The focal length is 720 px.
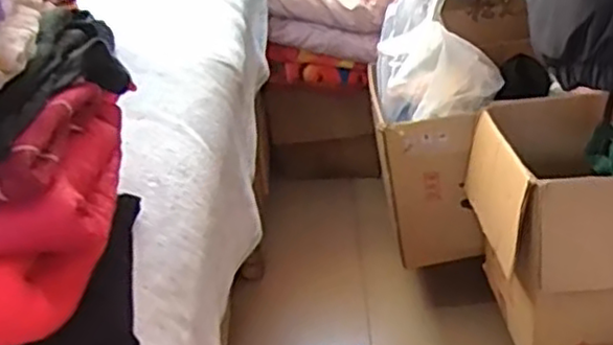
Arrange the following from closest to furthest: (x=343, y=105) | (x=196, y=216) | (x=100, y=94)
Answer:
(x=100, y=94) → (x=196, y=216) → (x=343, y=105)

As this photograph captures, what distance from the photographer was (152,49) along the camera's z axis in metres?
0.862

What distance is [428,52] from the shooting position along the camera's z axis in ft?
3.603

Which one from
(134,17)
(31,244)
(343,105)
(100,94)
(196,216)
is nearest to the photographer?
(31,244)

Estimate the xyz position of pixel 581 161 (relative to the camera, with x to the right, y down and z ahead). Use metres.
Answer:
(0.431, -0.017, 1.080)

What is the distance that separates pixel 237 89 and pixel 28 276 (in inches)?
19.53

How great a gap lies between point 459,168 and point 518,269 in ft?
0.888

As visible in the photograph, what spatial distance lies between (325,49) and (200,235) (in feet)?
2.946

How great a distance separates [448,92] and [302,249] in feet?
2.438

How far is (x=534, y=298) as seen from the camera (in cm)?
87.8

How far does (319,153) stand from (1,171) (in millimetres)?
1264

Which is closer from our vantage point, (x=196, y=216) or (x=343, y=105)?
(x=196, y=216)

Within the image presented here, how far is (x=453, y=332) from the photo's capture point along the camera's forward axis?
126.8cm

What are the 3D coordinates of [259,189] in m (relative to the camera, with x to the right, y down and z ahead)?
(-0.088, 0.034, 1.475)

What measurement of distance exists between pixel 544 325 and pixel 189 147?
1.661 feet

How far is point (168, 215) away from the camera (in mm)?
608

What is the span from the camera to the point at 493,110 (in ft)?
3.431

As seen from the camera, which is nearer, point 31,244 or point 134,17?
point 31,244

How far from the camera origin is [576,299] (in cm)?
87.2

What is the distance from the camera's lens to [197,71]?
83.5cm

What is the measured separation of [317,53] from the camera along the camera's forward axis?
4.818 feet

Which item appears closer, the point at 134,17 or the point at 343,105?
the point at 134,17

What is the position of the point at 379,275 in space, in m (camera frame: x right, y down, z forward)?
(0.139, 0.191, 1.336)
